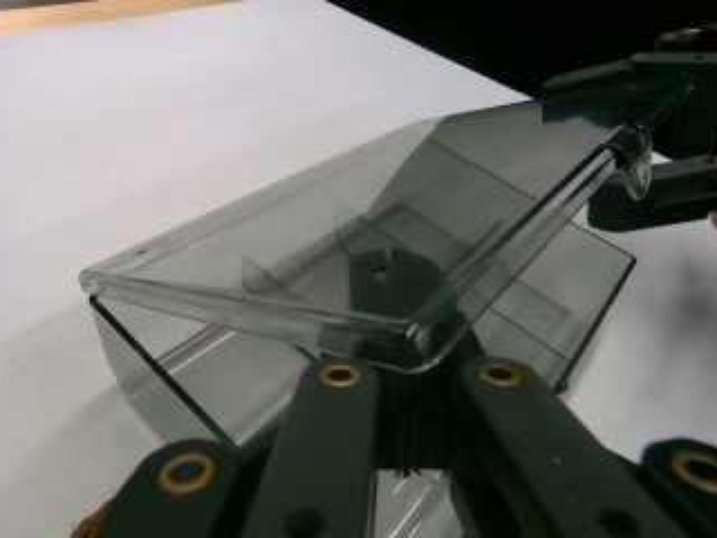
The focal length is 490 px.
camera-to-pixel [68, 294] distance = 0.193 metres
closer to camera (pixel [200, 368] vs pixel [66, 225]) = pixel [200, 368]
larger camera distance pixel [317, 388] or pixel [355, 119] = pixel [355, 119]
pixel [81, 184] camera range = 0.241 metres
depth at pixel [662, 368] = 0.233 metres
